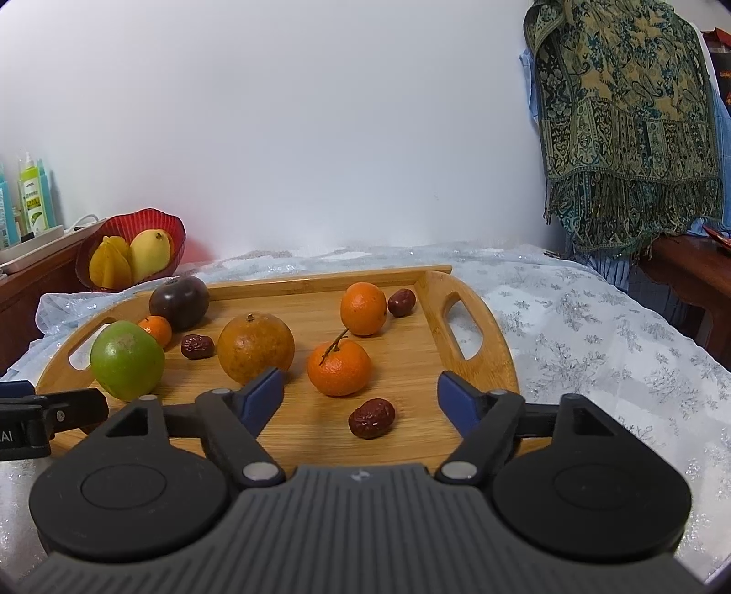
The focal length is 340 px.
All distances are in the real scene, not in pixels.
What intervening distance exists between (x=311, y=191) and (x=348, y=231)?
10.7 cm

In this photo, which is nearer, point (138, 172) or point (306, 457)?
point (306, 457)

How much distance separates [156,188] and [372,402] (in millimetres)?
669

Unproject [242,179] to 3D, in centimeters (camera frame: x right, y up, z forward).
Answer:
(-23.3, 21.8, 60.6)

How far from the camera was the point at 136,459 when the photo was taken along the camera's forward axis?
0.051m

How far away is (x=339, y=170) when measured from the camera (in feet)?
1.997

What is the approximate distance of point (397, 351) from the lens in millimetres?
252

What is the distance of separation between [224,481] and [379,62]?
662 millimetres

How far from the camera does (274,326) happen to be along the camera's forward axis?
217 millimetres

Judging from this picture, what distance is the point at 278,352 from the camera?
0.211m

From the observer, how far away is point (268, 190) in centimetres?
61.8

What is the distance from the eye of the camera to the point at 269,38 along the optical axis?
19.50 inches

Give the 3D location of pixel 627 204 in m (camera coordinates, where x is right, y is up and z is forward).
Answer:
(0.505, 0.168, 0.489)

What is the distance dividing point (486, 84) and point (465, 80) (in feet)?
0.141

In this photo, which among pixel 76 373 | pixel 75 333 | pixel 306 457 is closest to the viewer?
pixel 306 457

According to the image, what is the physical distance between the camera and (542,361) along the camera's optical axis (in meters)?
0.232

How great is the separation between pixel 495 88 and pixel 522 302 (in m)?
0.473

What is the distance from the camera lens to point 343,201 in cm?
63.2

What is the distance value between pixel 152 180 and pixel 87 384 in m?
0.527

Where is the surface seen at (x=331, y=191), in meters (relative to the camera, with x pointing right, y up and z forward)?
(-0.059, 0.191, 0.623)

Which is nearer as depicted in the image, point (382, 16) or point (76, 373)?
point (76, 373)

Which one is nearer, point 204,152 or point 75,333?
point 75,333

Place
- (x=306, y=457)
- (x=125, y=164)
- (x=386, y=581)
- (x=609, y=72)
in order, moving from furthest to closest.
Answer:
(x=125, y=164) → (x=609, y=72) → (x=306, y=457) → (x=386, y=581)
